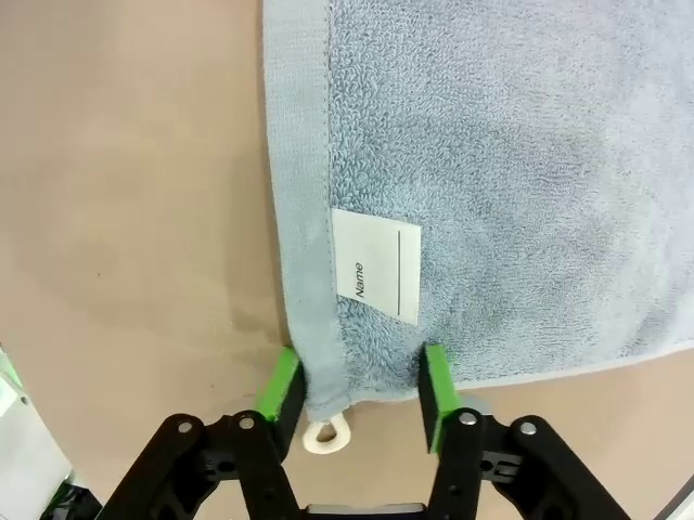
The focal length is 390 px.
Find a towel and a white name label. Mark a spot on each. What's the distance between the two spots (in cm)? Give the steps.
Towel: at (521, 164), depth ≈ 12.1 cm
White name label: at (376, 264), depth ≈ 13.1 cm
Offset in the image plane ≈ 6.0 cm
Depth offset = 13.1 - 12.1 = 1.0 cm
Straight-line distance = √(offset in the image plane² + depth offset²) = √(6.0² + 1.0²) = 6.1 cm
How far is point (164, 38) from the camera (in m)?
0.10
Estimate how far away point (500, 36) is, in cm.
10.2
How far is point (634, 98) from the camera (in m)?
0.11
